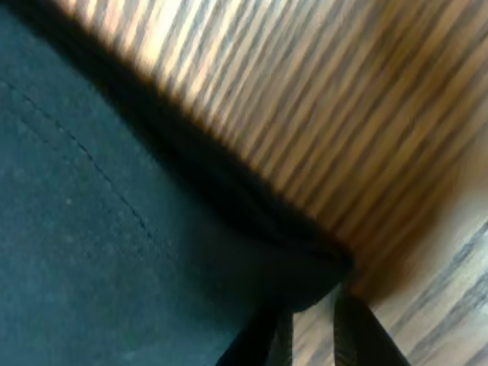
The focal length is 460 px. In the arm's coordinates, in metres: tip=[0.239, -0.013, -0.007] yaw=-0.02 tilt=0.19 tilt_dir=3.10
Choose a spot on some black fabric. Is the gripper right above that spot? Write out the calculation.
Black fabric: at (81, 246)
Where the gripper would land: (314, 308)
Gap right in the picture ~ -0.053 m
Gap up in the picture ~ 0.009 m
Picture right, in the arm's axes = (cos(yaw), sin(yaw)) = (cos(-0.02), sin(-0.02)) = (1.000, -0.020)
Picture up, in the arm's axes = (-sin(yaw), cos(yaw)) = (0.020, 1.000)
Move = gap right * picture right + gap up * picture up = -0.053 * (1.000, -0.020) + 0.009 * (0.020, 1.000) = (-0.053, 0.010) m
Goal = tip + move = (0.239, -0.013) + (-0.053, 0.010) = (0.186, -0.003) m
Distance to move = sqrt((-0.053)**2 + 0.010**2) = 0.054 m
Lined up (within 0.02 m)? 0.054 >= 0.02, so no
